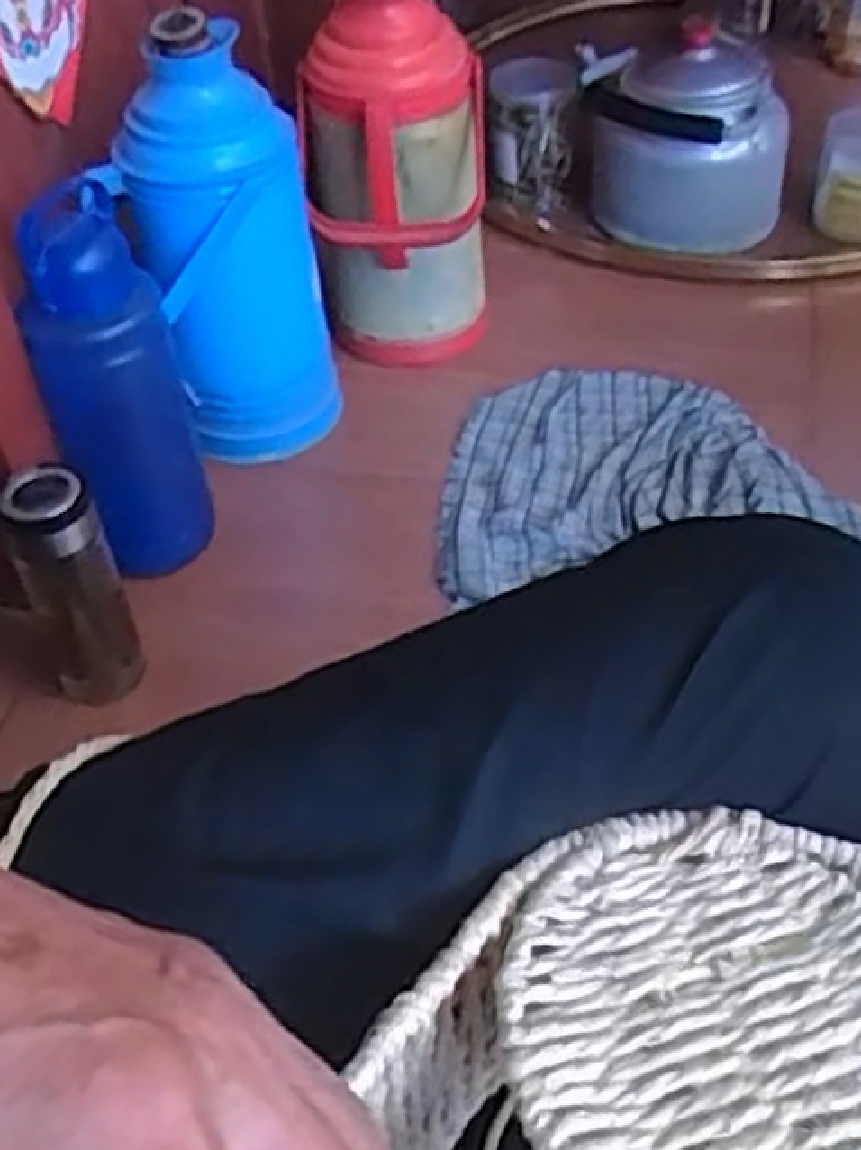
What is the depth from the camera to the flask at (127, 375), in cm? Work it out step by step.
Edges: (54, 184), (165, 575)
Physical size parallel to the image plane ≈ 32.2 cm
Size in pixels = √((165 − 54)² + (575 − 184)²) = 406 px
Focal length ≈ 1240 px
Depth = focal length × physical size ÷ size in pixels = 1240 × 32.2 ÷ 406 = 98.3 cm
